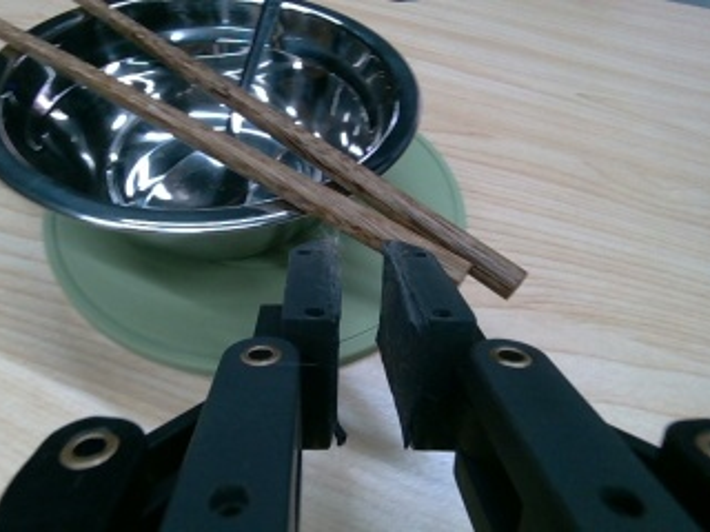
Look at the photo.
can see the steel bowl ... yep
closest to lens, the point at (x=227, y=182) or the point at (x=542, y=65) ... the point at (x=227, y=182)
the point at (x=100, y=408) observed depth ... 13 cm
